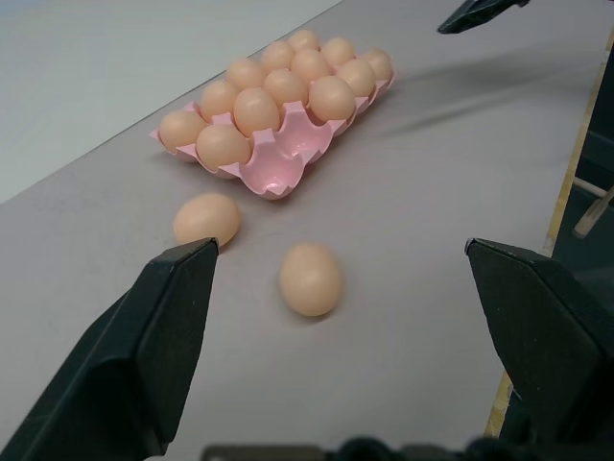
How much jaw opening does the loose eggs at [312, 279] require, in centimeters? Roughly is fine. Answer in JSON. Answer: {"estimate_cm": 4}
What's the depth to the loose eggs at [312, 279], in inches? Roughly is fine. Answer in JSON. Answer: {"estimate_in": 8}
